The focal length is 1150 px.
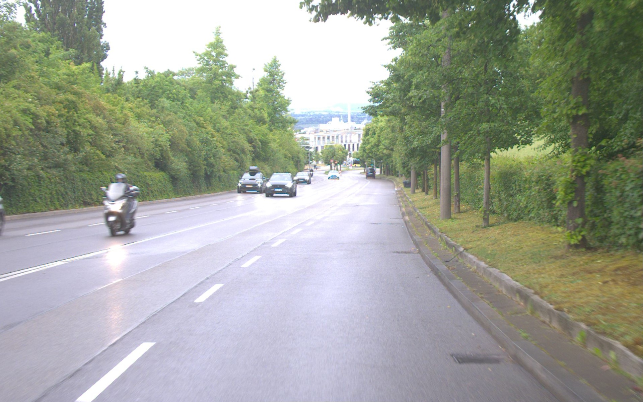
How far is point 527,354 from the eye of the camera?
9.53m

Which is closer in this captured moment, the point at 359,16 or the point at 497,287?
the point at 497,287

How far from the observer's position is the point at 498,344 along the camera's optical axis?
10727mm

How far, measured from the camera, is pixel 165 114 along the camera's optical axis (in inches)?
2883

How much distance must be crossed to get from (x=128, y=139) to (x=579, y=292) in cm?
4920

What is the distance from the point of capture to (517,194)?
1031 inches

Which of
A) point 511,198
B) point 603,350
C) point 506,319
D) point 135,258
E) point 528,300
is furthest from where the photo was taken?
point 511,198

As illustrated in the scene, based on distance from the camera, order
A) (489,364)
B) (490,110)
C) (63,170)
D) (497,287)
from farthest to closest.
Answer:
(63,170), (490,110), (497,287), (489,364)

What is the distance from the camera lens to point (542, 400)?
803 centimetres

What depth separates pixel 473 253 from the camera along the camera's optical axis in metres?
19.1

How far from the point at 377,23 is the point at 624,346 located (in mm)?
9645

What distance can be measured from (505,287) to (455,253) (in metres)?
6.83

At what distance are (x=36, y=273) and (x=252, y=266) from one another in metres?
3.84

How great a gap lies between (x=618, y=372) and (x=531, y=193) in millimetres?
16155

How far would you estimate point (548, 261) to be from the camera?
51.0 ft

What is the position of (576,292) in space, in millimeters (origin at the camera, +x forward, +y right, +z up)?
(11784, 2636, -981)

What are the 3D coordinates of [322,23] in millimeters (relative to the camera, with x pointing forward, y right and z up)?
(16436, 37, 2465)

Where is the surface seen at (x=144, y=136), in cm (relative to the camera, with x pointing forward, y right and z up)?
(5961, -909, 313)

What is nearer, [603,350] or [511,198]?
[603,350]

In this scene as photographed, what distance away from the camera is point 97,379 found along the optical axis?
28.8 feet

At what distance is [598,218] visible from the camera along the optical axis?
16.5 metres

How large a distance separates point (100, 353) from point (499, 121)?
637 inches

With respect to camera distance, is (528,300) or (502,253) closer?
(528,300)
